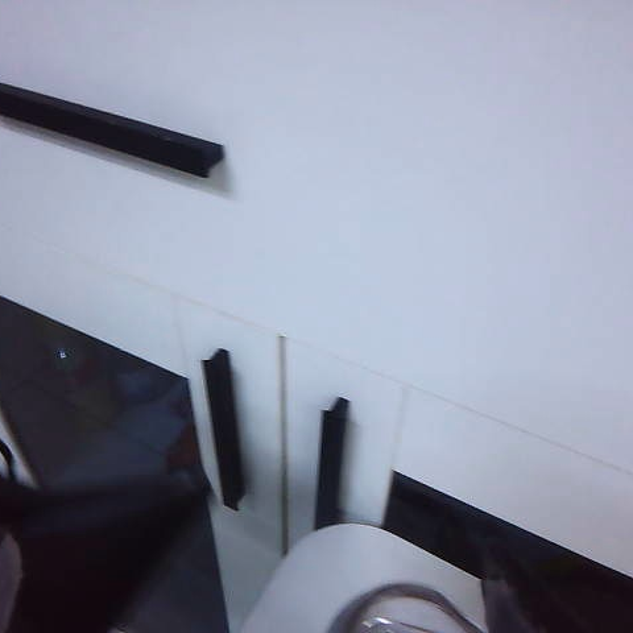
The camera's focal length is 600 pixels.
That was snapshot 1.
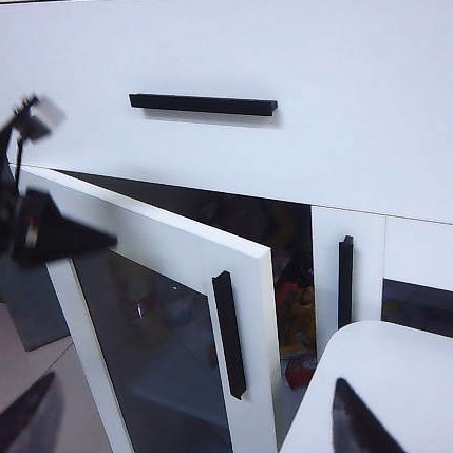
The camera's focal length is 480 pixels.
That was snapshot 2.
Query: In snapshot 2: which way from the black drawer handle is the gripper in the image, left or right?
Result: right
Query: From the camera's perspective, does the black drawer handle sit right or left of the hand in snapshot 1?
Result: left
